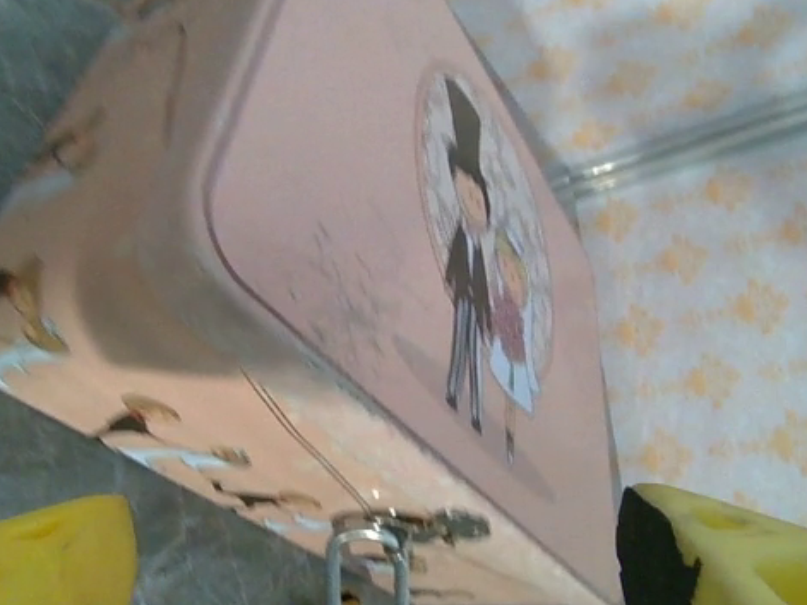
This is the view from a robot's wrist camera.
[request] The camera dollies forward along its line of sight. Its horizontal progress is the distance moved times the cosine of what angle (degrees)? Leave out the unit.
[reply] 27
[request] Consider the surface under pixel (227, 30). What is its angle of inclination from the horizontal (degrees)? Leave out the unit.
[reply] 88
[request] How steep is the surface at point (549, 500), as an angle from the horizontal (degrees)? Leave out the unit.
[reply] 2
